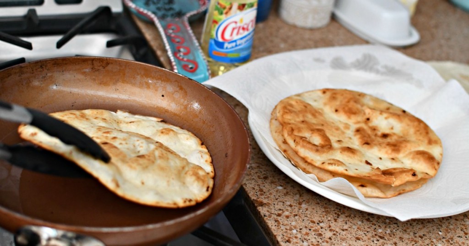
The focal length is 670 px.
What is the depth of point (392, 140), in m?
0.77
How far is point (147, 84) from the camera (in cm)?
74.9
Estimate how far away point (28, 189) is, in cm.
61.7
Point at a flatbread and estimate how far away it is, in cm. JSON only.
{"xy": [136, 157], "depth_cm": 61.4}
